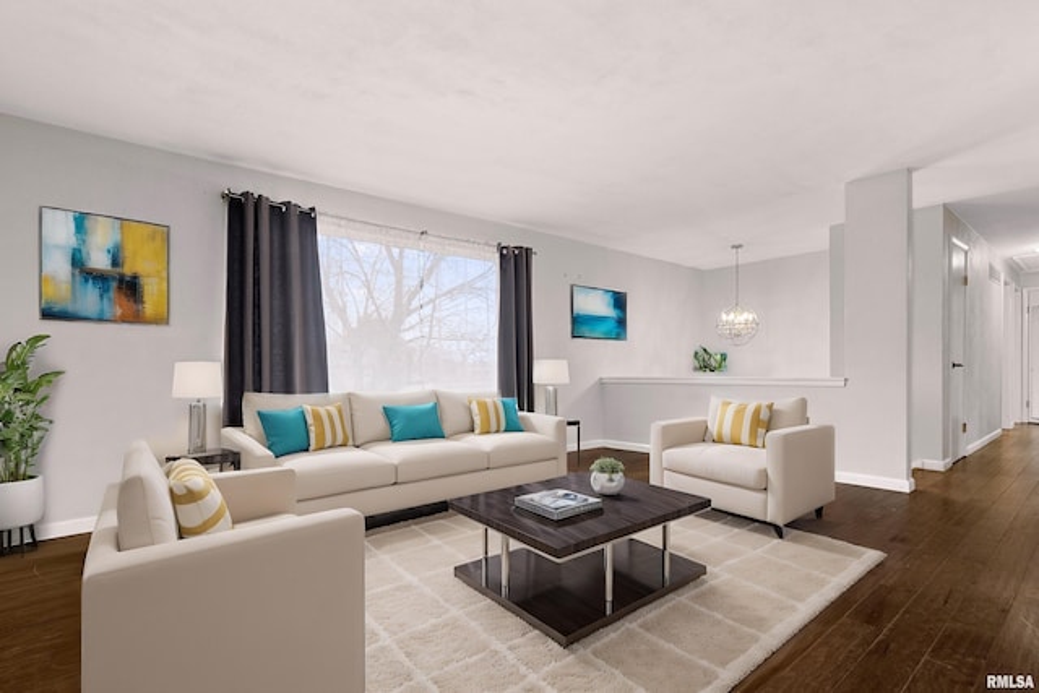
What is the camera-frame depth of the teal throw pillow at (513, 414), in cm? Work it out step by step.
Edges: (509, 397), (514, 432)
True size parallel to the image plane ≈ 30.1 cm
Apparent size = √((514 - 509)² + (432 - 397)²) = 35 px
Focal length ≈ 520 px
Depth = focal length · true size / apparent size = 520 · 30.1 / 35 = 447.2 cm
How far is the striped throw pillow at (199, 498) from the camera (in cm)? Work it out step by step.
Edges: (188, 458), (206, 534)
True size parallel to the image plane ≈ 24.8 cm
Apparent size = √((206 - 188)² + (534 - 458)²) = 78 px
Depth = focal length · true size / apparent size = 520 · 24.8 / 78 = 165.3 cm
